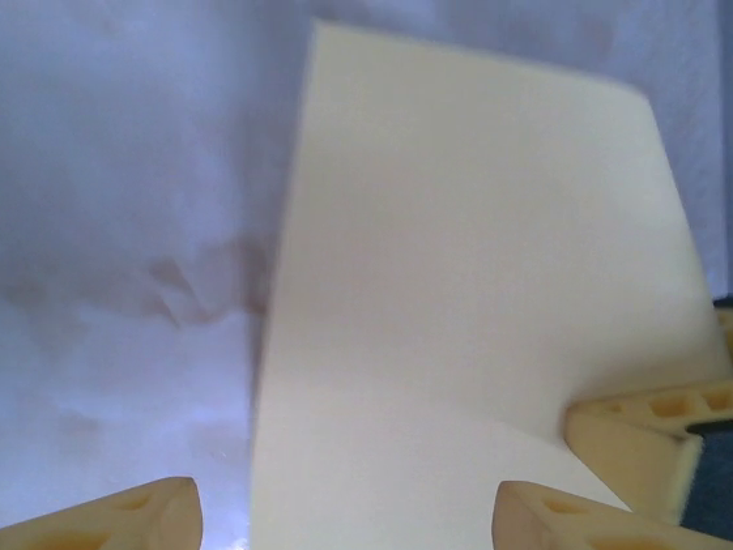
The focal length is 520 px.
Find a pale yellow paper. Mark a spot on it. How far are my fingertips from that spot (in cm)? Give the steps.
Where the fingertips would meet: pixel (347, 505), depth ≈ 9.4 cm
Pale yellow paper: pixel (489, 264), depth ≈ 16.0 cm
Forward = object depth - fingertip depth = 16.0 - 9.4 = 6.6 cm
Right of the fingertips ≈ 4.5 cm
Down from the fingertips ≈ -5.1 cm
Distance = √(forward² + right² + down²) = √(6.6² + 4.5² + (-5.1)²) = 9.5 cm
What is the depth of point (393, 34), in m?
0.215
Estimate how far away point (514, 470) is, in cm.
17.0
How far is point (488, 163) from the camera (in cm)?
16.1
